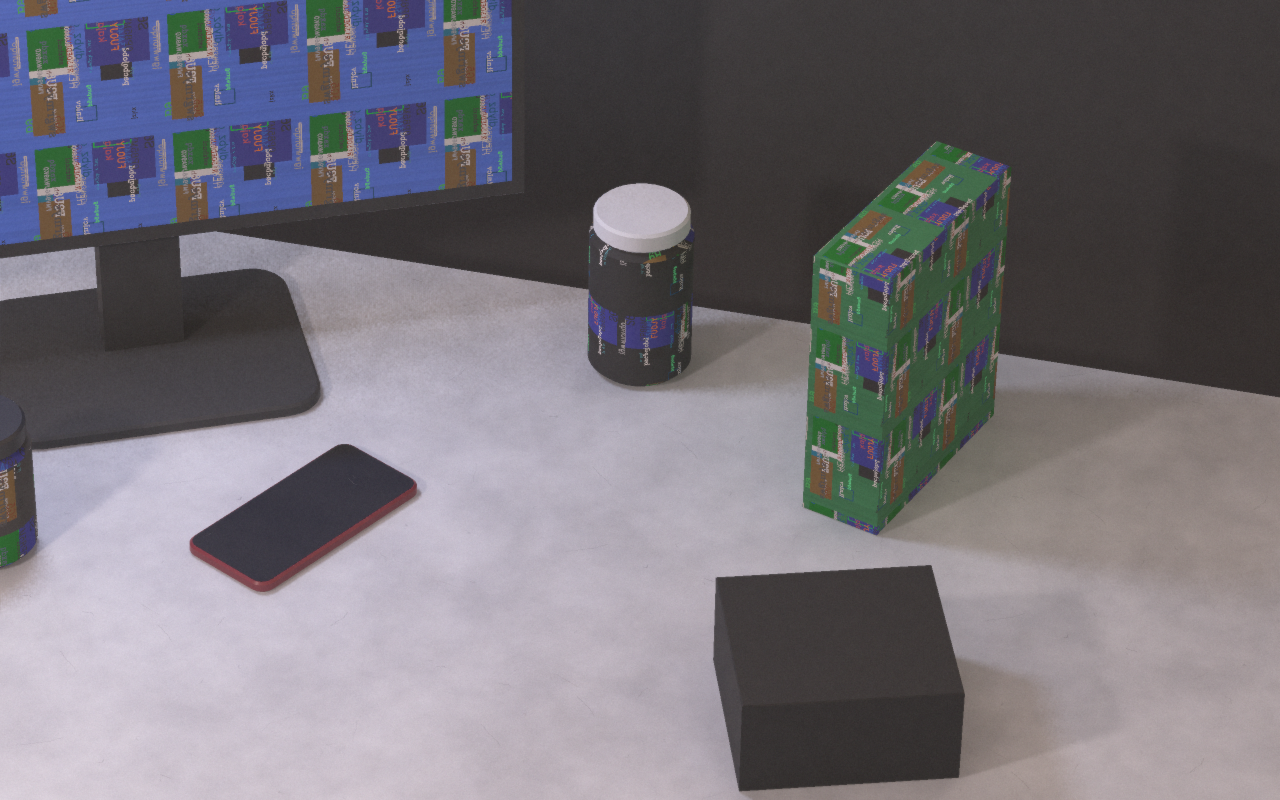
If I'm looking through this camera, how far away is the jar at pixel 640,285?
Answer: around 329 centimeters
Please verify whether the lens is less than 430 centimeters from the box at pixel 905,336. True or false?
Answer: true
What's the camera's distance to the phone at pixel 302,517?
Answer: around 321 centimeters
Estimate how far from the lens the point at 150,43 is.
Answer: around 321 centimeters
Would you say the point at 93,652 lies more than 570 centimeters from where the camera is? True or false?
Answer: false
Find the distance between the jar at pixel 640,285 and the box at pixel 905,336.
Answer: around 23 centimeters
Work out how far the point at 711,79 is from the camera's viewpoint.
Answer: around 348 centimeters
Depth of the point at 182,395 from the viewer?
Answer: around 332 centimeters
